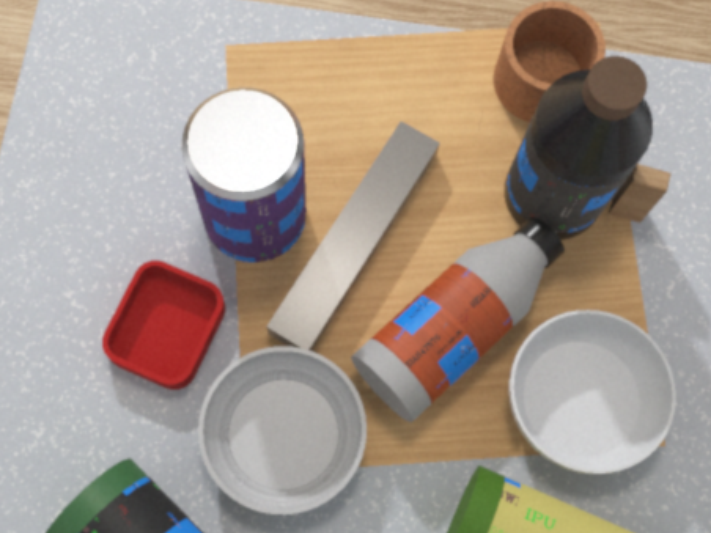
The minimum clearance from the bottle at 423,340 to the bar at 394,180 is 2.5 centimetres.
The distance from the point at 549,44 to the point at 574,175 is 16.8 centimetres.
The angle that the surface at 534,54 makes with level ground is 0°.
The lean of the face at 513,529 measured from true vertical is 83°.
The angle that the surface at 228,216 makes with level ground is 90°.
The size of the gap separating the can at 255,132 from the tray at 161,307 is 2.3 centimetres.
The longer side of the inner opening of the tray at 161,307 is 6.1 centimetres.
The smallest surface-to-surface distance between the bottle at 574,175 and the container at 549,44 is 1.6 centimetres.
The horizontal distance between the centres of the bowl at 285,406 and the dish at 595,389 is 18.2 centimetres.
